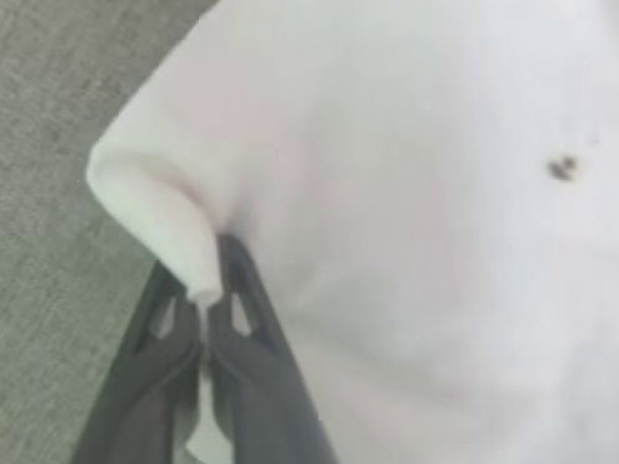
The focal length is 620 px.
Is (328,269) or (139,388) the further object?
(328,269)

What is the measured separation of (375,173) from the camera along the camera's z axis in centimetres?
11.0

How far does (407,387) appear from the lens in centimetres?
11.8

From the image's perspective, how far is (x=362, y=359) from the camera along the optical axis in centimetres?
11.8

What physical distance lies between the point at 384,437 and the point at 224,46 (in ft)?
0.26

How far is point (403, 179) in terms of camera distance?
11.0 cm

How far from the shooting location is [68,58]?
0.10 metres

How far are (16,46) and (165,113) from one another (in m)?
0.03

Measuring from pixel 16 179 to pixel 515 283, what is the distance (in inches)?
3.66

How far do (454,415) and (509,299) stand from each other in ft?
0.08

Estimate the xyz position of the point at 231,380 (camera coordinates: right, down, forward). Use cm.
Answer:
(-1.0, 1.9, 7.9)

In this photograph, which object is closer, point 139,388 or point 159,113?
point 139,388

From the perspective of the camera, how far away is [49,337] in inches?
4.58

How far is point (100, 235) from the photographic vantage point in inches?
4.36

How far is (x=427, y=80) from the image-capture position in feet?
0.35

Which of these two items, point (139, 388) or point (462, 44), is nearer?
point (139, 388)

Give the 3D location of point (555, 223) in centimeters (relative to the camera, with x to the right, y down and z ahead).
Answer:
(4.2, -0.2, 11.0)

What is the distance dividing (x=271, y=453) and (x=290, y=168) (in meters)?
0.06

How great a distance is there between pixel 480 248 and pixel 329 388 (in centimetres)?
3.8

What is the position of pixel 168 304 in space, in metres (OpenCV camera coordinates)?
(-0.022, 0.011, 0.093)

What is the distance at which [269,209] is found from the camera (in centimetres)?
11.0
